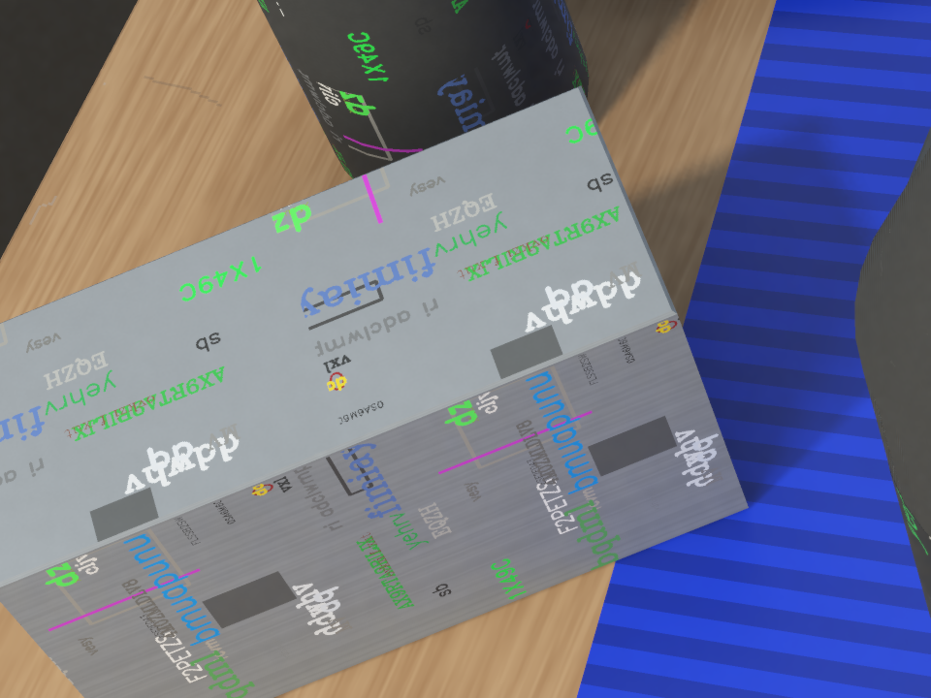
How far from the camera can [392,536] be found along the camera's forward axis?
655 millimetres

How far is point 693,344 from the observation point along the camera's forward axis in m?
0.718

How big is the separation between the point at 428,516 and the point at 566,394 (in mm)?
47

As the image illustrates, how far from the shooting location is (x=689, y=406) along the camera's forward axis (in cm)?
64.8

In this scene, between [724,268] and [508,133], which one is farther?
[724,268]

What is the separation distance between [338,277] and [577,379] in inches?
2.30

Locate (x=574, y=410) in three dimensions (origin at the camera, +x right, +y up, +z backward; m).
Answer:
(0.024, -0.013, -0.635)

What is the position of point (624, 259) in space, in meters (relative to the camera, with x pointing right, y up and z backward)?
(0.034, 0.019, -0.627)

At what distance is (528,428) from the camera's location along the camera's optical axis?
63.5 cm

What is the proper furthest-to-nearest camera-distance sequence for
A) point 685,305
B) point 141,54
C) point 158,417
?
point 141,54
point 685,305
point 158,417

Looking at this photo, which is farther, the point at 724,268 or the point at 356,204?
the point at 724,268

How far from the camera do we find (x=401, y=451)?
628 mm

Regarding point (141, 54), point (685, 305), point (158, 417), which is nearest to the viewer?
point (158, 417)

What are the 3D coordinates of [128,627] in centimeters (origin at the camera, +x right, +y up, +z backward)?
(-7.5, -6.2, -65.3)

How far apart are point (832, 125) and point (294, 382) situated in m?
0.180

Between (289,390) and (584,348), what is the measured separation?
0.065 m

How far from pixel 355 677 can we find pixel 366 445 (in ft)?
0.303

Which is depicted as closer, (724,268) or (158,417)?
(158,417)

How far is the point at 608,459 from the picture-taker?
2.149ft

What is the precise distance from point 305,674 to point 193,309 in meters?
0.098

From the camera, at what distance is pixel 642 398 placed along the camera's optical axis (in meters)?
0.640

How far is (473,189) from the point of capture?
0.646 meters

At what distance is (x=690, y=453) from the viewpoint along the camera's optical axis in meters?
0.663
